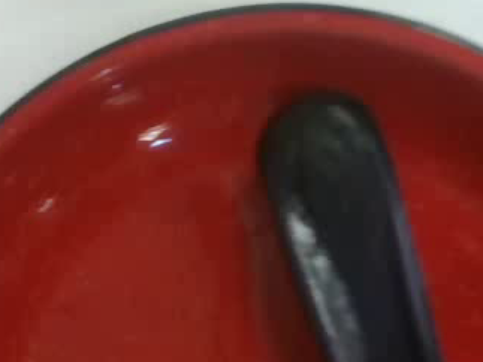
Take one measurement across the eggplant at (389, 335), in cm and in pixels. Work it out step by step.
Actual span ~ 3.1 cm
Edges: (327, 357), (433, 321)
Apparent span = sqrt((433 - 327)**2 + (357 - 321)**2) = 112 px
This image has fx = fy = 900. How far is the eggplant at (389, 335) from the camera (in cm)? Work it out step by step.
Distance = focal length * actual span / apparent span = 900 * 3.1 / 112 = 24.9 cm
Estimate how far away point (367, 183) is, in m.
0.25
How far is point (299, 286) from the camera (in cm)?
25.3
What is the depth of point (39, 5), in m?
0.32
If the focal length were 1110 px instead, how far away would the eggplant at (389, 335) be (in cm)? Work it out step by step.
Distance = focal length * actual span / apparent span = 1110 * 3.1 / 112 = 30.7 cm
